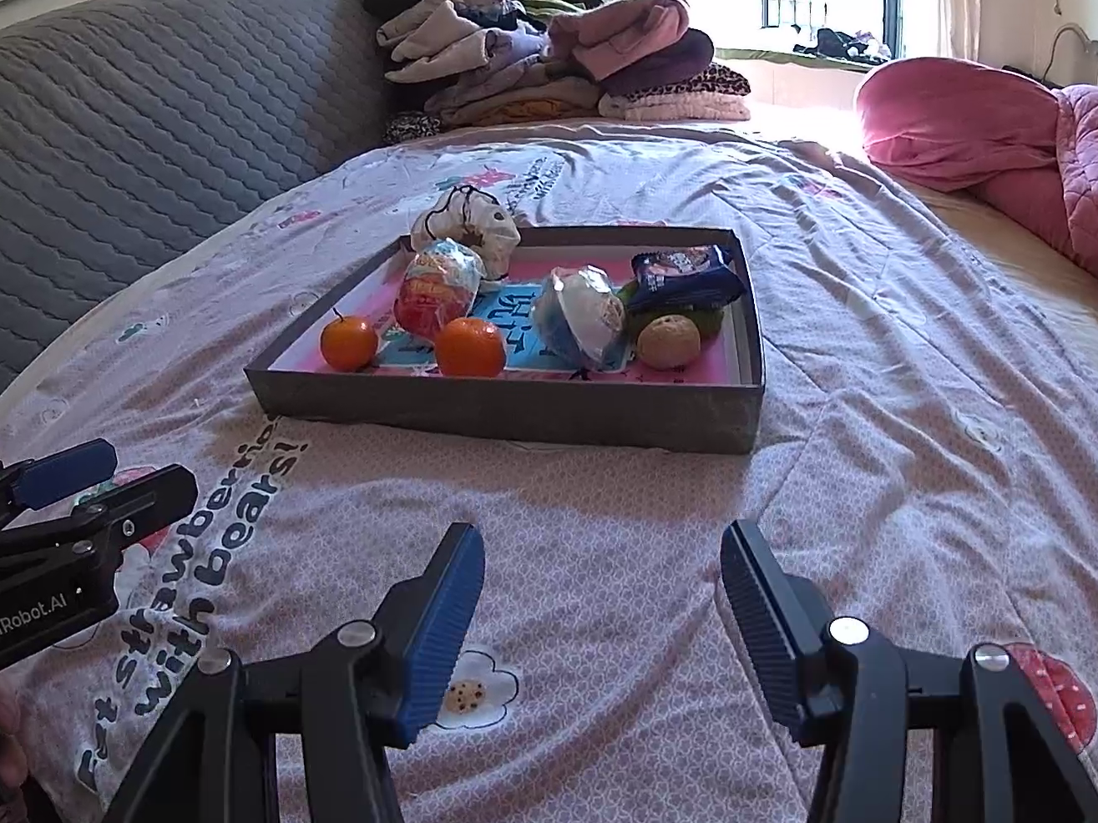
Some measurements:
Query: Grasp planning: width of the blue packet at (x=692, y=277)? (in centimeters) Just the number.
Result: 5.8
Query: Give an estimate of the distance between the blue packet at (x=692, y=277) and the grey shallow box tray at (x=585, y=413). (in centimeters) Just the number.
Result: 10.6
